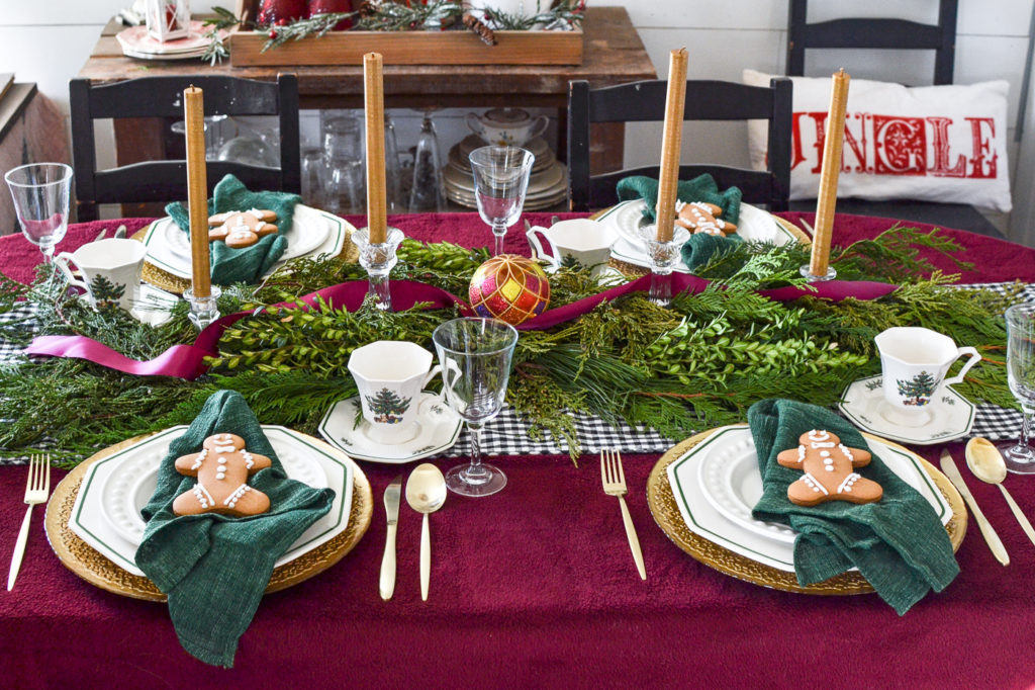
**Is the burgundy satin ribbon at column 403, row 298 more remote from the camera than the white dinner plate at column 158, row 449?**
Yes.

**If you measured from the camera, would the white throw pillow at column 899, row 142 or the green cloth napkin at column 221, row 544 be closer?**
The green cloth napkin is closer to the camera.

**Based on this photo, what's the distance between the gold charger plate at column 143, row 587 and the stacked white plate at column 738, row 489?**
They're about 0.60 metres apart.

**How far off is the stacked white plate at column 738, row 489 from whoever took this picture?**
Around 1.64 metres.

